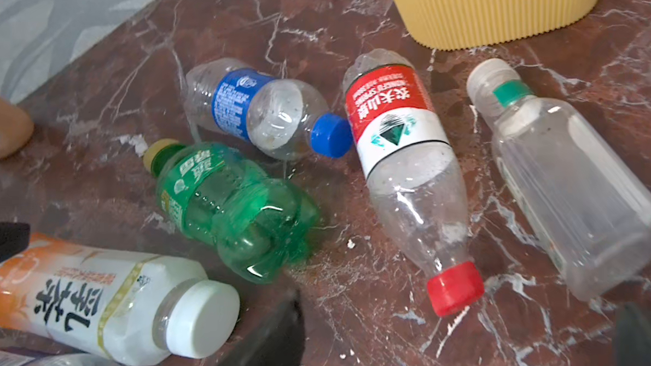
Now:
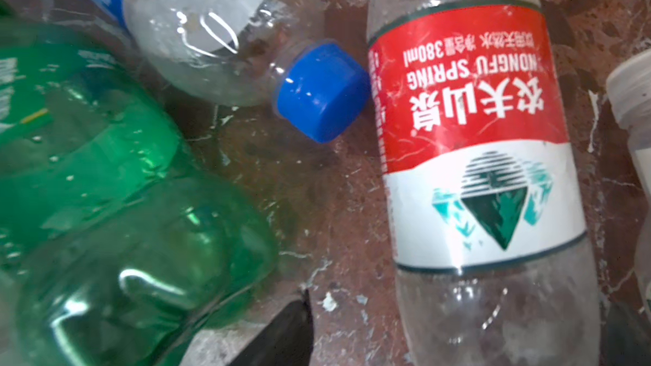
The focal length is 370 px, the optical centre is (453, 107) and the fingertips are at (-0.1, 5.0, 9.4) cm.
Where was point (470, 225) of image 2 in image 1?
[384, 142]
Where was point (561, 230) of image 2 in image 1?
[423, 136]
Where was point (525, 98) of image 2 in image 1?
[400, 94]
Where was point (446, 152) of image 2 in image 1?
[372, 121]
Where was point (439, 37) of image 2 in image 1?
[363, 84]
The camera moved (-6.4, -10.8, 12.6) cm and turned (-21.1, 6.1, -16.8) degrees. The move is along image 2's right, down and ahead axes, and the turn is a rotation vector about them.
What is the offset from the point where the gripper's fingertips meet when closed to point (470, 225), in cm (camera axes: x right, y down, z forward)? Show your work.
Match in image 1: (384, 142)
Lens distortion: small
With the camera's turn undone = (384, 142) rotated by (21.1, -6.1, 16.8) degrees = (351, -26)
Parallax in y = -26 − 225 = -251 px
Pixels from centre = -26 − 107 = -133 px
Depth = (focal length × move down − pixels from centre × move ahead) / parallax = (370 × (-10.8) − (-133) × 12.6) / (-251) = (-3996 − (-1675.8)) / (-251) = -2320.2 / (-251) = 9.2 cm
Right of the camera = (x − centre x) × depth / focal length = (470 − 453) × 9.2 / 370 = 0.4 cm
Down from the camera = (y − centre y) × depth / focal length = (225 − 107) × 9.2 / 370 = 2.9 cm
Offset = (right, down, depth) − fingertips = (0.4, 2.9, 9.2) − (-0.1, 5.0, 9.4) = (0.5, -2.1, -0.2) cm
Is that point where the fingertips would close? no
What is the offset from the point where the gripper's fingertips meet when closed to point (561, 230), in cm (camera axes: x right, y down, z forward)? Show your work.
Match in image 1: (423, 136)
Lens distortion: small
With the camera's turn undone = (423, 136) rotated by (21.1, -6.1, 16.8) degrees = (394, -19)
Parallax in y = -19 − 230 = -249 px
Pixels from centre = -19 − 107 = -126 px
Depth = (focal length × move down − pixels from centre × move ahead) / parallax = (370 × (-10.8) − (-126) × 12.6) / (-249) = (-3996 − (-1587.6)) / (-249) = -2408.4 / (-249) = 9.7 cm
Right of the camera ≈ 2.8 cm
Down from the camera ≈ 3.0 cm
Offset = (right, down, depth) − fingertips = (2.8, 3.0, 9.7) − (-0.1, 5.0, 9.4) = (2.9, -2.0, 0.3) cm
Is that point where the fingertips would close? maybe
